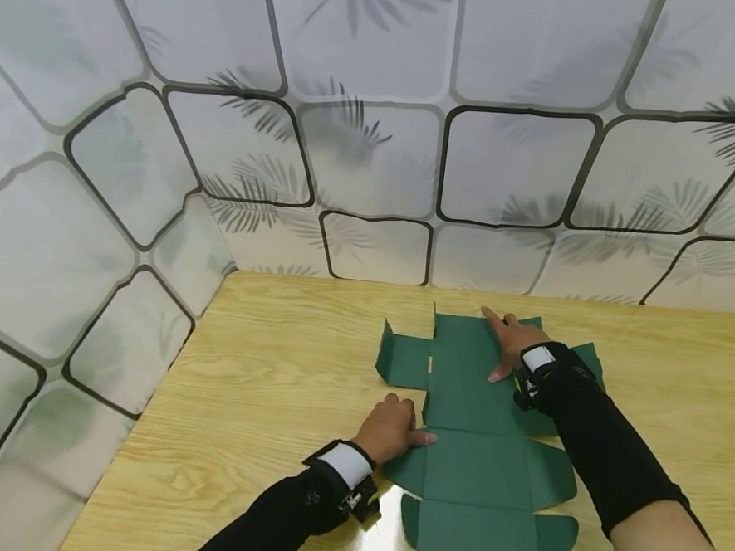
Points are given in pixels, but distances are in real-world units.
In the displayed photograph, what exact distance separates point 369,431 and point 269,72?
494 mm

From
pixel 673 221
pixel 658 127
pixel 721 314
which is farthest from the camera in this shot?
pixel 721 314

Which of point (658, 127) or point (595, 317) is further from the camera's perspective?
point (595, 317)

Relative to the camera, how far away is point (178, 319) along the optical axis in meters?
0.680

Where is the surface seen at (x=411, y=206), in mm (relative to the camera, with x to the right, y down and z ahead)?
(69, -118, 610)

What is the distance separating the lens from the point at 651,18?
0.378m

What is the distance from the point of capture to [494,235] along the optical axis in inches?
24.35

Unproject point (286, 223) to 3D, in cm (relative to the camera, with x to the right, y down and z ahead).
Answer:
(-13.8, -9.9, 69.2)

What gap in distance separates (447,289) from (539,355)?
295 mm

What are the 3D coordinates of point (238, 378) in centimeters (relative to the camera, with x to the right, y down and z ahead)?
(-20.3, 18.1, 65.3)

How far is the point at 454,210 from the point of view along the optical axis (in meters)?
0.605

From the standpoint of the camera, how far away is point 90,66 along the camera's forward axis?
0.472 m

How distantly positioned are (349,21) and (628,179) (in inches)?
16.63

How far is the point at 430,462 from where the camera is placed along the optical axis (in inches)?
21.53

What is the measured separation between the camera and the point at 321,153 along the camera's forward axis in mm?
565

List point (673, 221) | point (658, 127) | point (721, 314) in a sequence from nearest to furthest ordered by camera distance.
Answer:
point (658, 127), point (673, 221), point (721, 314)

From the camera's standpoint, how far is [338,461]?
0.446 metres

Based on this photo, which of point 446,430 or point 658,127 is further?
point 446,430

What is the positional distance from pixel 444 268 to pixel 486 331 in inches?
5.67

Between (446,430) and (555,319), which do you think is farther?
(555,319)

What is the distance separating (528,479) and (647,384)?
27.1 cm

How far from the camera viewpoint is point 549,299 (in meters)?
0.734

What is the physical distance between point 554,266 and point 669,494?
402 mm
